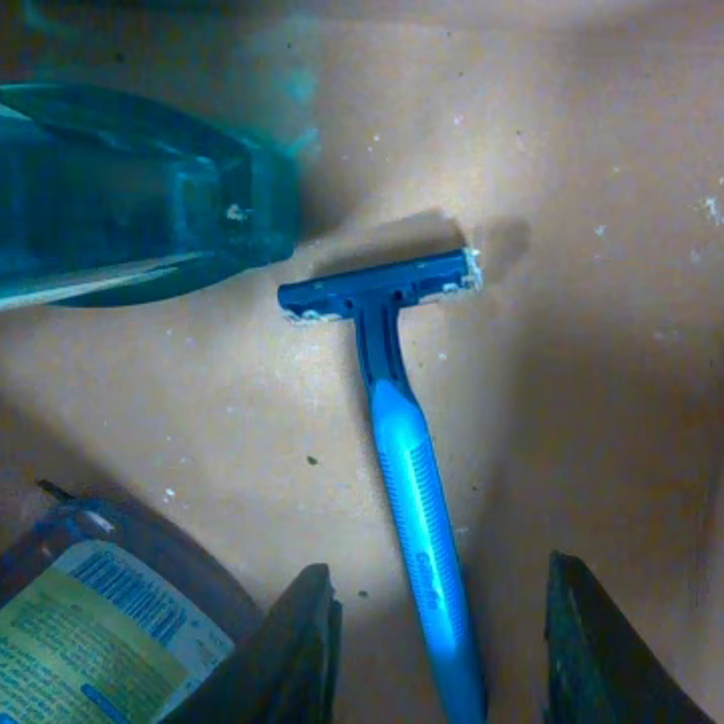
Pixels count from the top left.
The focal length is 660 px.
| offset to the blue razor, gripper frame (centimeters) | 1.1 left, 2.5 up and 6.2 forward |
